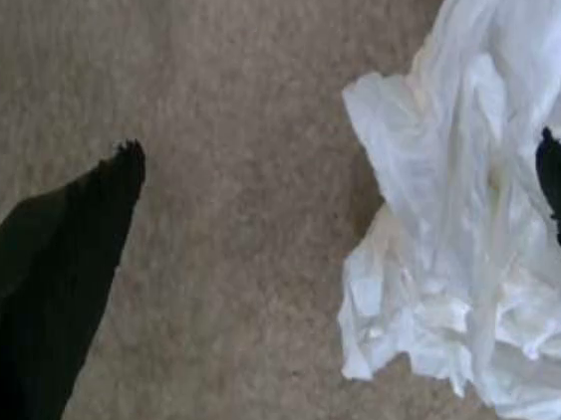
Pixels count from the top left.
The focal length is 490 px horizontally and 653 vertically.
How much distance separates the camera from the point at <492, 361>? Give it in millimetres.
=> Its depth is about 127 millimetres.
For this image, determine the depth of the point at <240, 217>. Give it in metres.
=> About 0.14 metres from the camera.
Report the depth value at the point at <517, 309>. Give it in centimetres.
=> Roughly 13 centimetres from the viewpoint.
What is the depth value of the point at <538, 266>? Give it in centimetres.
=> The camera is 12 centimetres from the point at <538, 266>.
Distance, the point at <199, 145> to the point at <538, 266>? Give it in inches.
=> Looks like 4 inches.
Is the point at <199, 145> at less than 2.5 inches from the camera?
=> no
